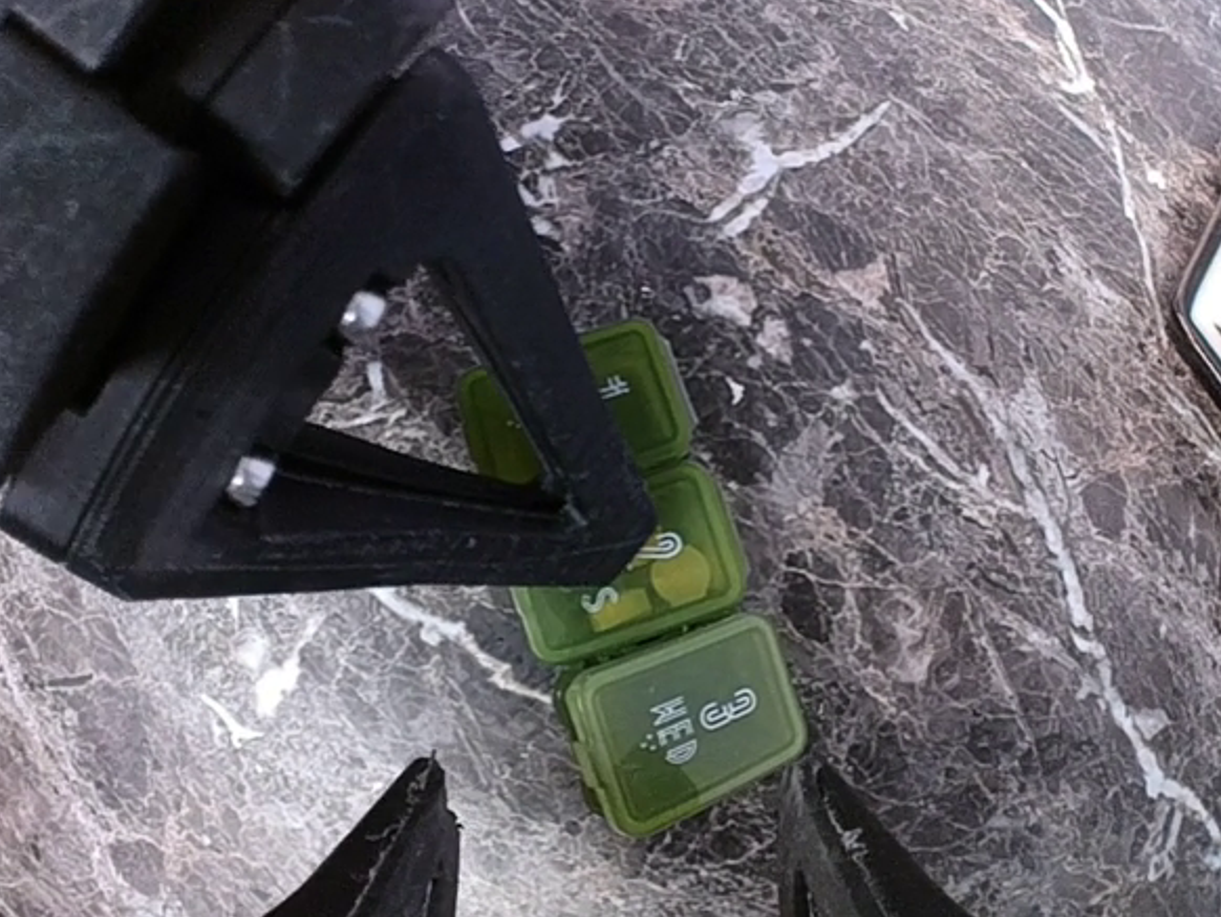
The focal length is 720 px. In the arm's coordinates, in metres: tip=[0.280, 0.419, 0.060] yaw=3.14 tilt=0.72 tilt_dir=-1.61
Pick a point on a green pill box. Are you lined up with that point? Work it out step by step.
Green pill box: at (691, 718)
Spot straight below the gripper: (619, 783)
Offset right in the picture ≈ 0.011 m
Offset up in the picture ≈ 0.010 m
Picture right, in the arm's axes = (cos(yaw), sin(yaw)) = (cos(3.14), sin(3.14)) = (-1.000, 0.002)
Picture up, in the arm's axes = (-sin(yaw), cos(yaw)) = (-0.002, -1.000)
Move = offset right · picture right + offset up · picture up = 0.011 · (-1.000, 0.002) + 0.010 · (-0.002, -1.000) = (-0.011, -0.010) m
Goal = tip + move = (0.280, 0.419) + (-0.011, -0.010) = (0.269, 0.409) m
Length of the move = √((-0.011)² + (-0.010)²) = 0.015 m
Lined up (within 0.02 m)? 0.015 < 0.02, so yes
